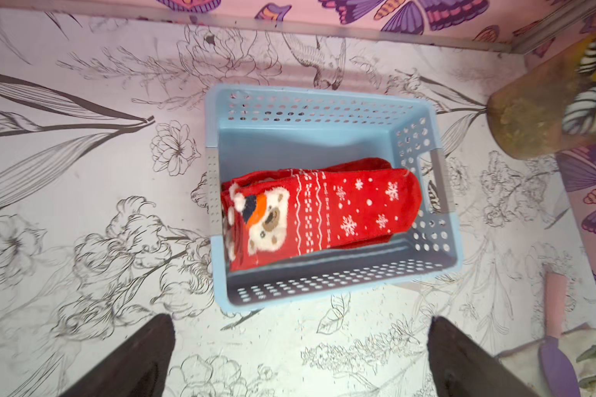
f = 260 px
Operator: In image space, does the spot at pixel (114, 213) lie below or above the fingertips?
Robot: Above.
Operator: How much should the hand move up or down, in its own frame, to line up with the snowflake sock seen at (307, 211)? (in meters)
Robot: Down 0.063 m.
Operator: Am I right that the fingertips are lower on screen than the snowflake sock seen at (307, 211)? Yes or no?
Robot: Yes.
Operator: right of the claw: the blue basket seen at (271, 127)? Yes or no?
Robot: No.
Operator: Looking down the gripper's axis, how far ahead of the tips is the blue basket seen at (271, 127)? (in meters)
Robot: 0.287 m.
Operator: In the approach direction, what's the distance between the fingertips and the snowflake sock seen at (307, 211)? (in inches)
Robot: 6.8 in.
